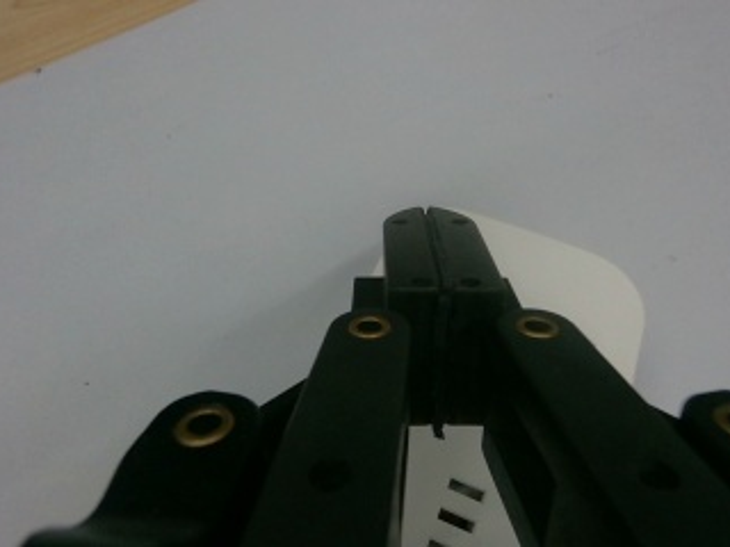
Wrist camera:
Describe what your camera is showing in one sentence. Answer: My black gripper is in front of a white object with rounded corners and dark slots, on a plain pale surface with a bit of light wood showing in the top left corner.
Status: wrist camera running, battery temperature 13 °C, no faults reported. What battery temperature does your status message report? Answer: 13 °C
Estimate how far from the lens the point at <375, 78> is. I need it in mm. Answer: About 212 millimeters.
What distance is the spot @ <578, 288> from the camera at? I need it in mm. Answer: About 128 millimeters.
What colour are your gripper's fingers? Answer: My gripper's fingers are black.
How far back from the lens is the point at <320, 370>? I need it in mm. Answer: About 67 millimeters.
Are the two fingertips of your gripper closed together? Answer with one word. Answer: Yes
